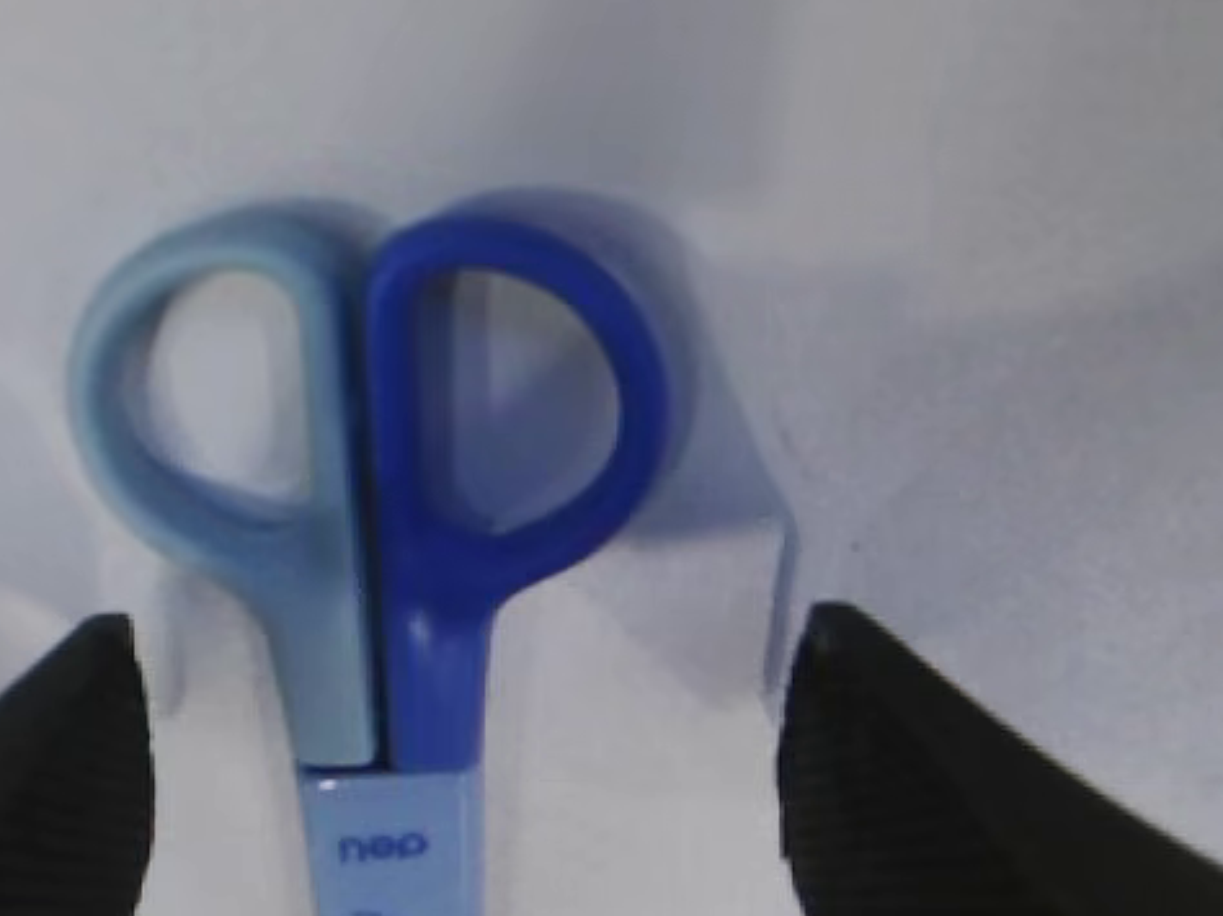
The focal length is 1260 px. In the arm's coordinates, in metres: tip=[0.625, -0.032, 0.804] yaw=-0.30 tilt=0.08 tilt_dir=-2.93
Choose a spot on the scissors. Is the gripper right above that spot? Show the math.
Scissors: at (390, 481)
Going straight down, the gripper lands at: (457, 646)
Offset right in the picture ≈ -0.006 m
Offset up in the picture ≈ 0.020 m
Picture right, in the arm's axes = (cos(yaw), sin(yaw)) = (cos(-0.30), sin(-0.30)) = (0.955, -0.296)
Picture up, in the arm's axes = (-sin(yaw), cos(yaw)) = (0.296, 0.955)
Move = offset right × picture right + offset up × picture up = -0.006 × (0.955, -0.296) + 0.020 × (0.296, 0.955) = (0.000, 0.021) m
Goal = tip + move = (0.625, -0.032) + (0.000, 0.021) = (0.625, -0.011) m
Distance to move = √(0.000² + 0.021²) = 0.021 m
Lined up (within 0.02 m)? 0.021 ≥ 0.02, so no
